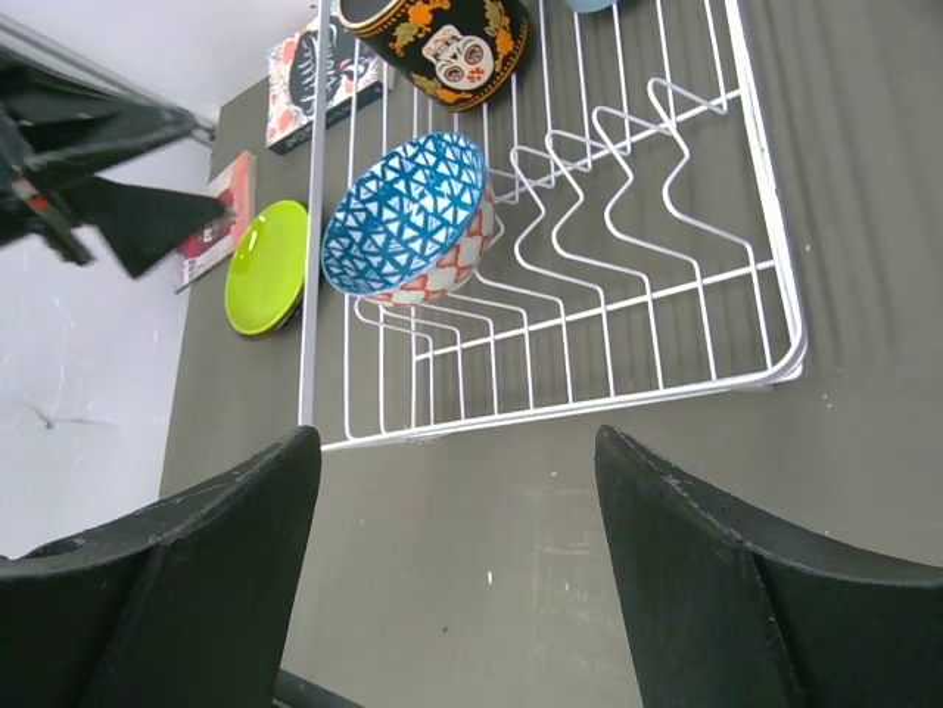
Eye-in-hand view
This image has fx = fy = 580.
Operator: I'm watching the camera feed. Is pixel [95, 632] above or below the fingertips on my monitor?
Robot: Below.
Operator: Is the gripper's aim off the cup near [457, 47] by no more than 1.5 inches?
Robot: No.
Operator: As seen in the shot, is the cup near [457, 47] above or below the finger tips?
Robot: Above.
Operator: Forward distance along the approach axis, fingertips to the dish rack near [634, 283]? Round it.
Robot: 8 inches.
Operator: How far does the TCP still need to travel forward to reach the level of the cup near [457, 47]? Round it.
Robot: 14 inches.
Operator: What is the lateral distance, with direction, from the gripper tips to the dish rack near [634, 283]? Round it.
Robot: Right 4 inches.
